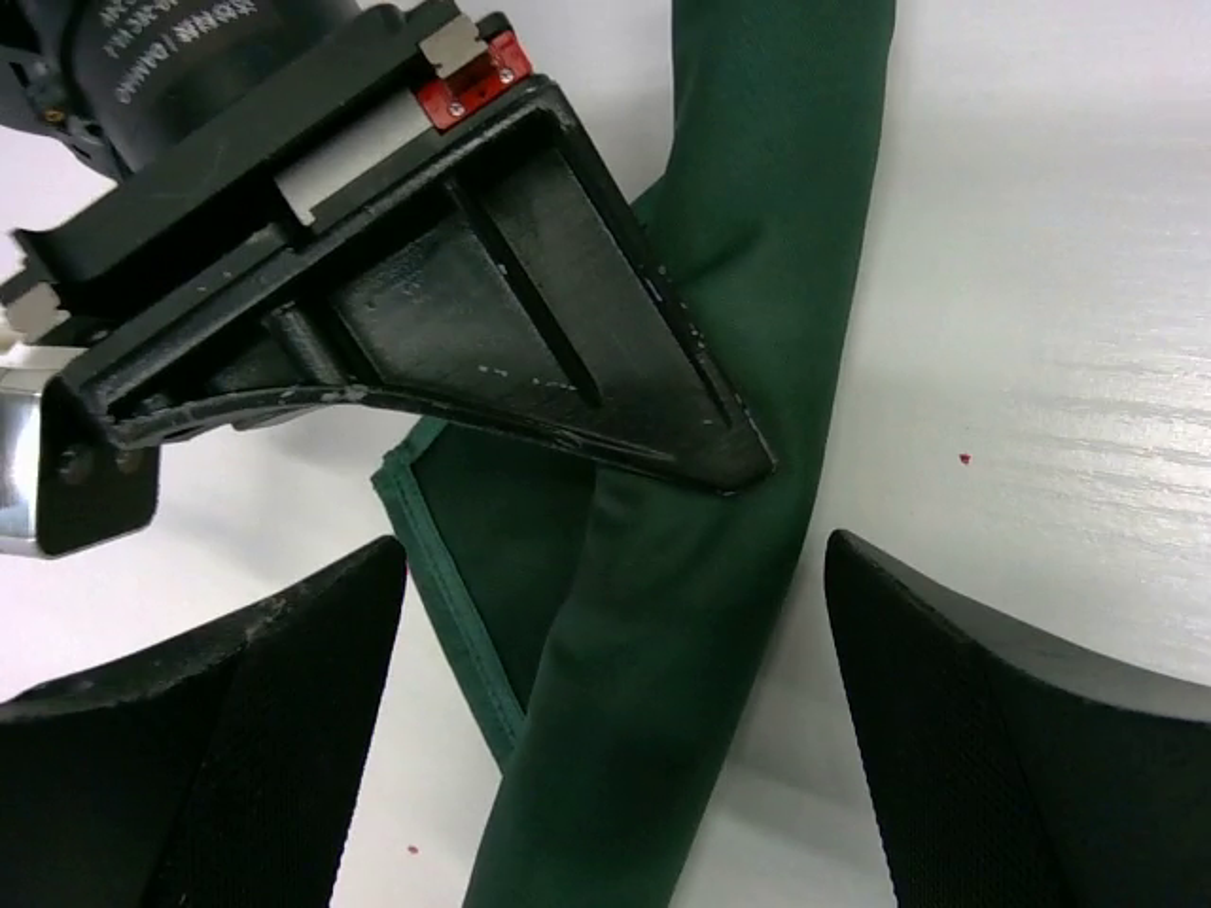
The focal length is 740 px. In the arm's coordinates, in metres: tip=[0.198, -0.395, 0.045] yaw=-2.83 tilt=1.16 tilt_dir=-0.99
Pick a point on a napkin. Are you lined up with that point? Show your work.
Napkin: at (663, 644)
Where the gripper would land, going straight down: (621, 551)
Offset right in the image ≈ 0.006 m
Offset up in the image ≈ -0.019 m
Image right, in the arm's axes = (cos(yaw), sin(yaw)) = (cos(-2.83), sin(-2.83)) = (-0.952, -0.307)
Image up, in the arm's axes = (-sin(yaw), cos(yaw)) = (0.307, -0.952)
Move = offset right * image right + offset up * image up = 0.006 * (-0.952, -0.307) + (-0.019) * (0.307, -0.952) = (-0.012, 0.016) m
Goal = tip + move = (0.198, -0.395) + (-0.012, 0.016) = (0.186, -0.379) m
Length of the move = sqrt((-0.012)^2 + 0.016^2) = 0.02000 m
Lined up (within 0.02 m)? 0.02000 >= 0.02, so no
